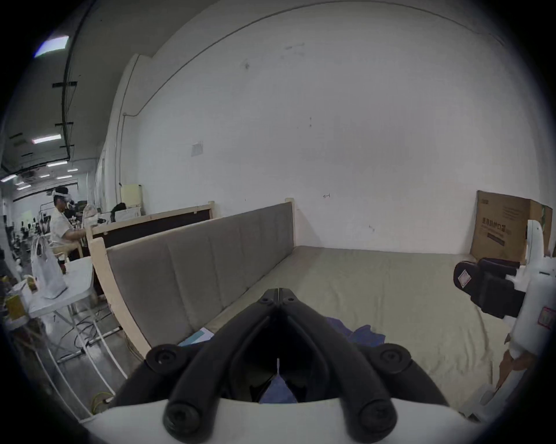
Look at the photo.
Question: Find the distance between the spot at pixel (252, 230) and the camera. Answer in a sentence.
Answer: In this image, the depth of the spot at pixel (252, 230) is roughly 754 mm.

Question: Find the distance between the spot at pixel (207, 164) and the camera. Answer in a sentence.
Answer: In this image, the depth of the spot at pixel (207, 164) is roughly 1588 mm.

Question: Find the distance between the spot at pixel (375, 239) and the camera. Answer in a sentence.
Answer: In this image, the depth of the spot at pixel (375, 239) is roughly 1041 mm.

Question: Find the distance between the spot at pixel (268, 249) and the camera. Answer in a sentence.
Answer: In this image, the depth of the spot at pixel (268, 249) is roughly 891 mm.

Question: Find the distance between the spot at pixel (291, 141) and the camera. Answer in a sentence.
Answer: In this image, the depth of the spot at pixel (291, 141) is roughly 1167 mm.

